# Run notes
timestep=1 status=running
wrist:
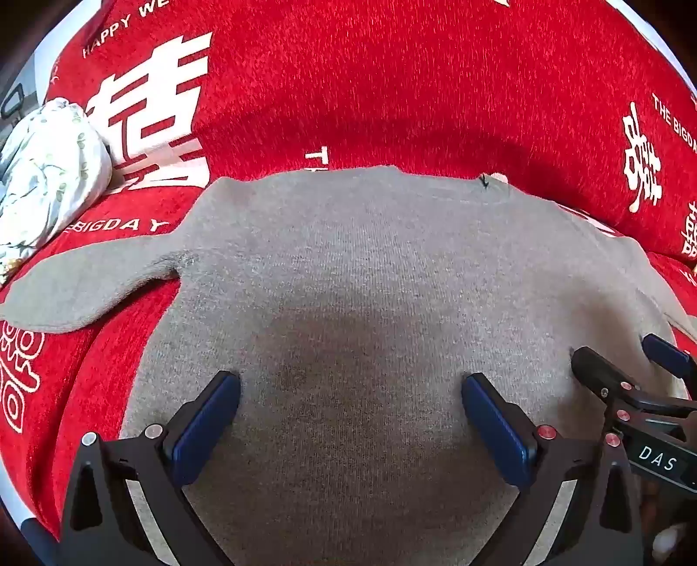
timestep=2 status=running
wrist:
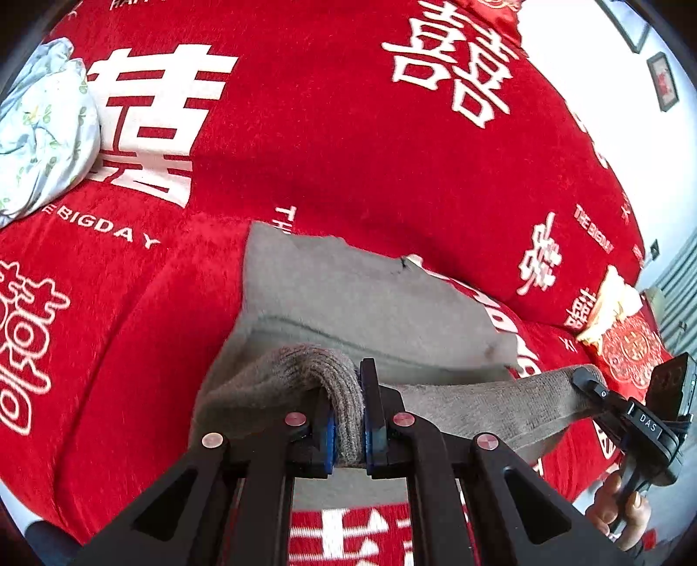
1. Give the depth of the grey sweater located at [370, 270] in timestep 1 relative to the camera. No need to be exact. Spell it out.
sixteen centimetres
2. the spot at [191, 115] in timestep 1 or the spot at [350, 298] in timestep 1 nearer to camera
the spot at [350, 298] in timestep 1
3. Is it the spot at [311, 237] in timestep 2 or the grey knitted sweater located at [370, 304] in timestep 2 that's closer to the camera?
the grey knitted sweater located at [370, 304] in timestep 2
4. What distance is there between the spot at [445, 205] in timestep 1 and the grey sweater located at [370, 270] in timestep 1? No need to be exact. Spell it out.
thirteen centimetres
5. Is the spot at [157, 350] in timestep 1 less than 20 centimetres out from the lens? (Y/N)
Y
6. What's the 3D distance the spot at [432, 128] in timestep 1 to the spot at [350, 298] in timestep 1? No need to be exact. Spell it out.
twenty-six centimetres
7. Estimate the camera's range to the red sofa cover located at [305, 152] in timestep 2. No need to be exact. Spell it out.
thirty-five centimetres
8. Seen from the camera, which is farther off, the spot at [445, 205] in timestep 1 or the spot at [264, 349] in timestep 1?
the spot at [445, 205] in timestep 1
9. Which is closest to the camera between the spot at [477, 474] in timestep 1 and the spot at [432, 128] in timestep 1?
the spot at [477, 474] in timestep 1
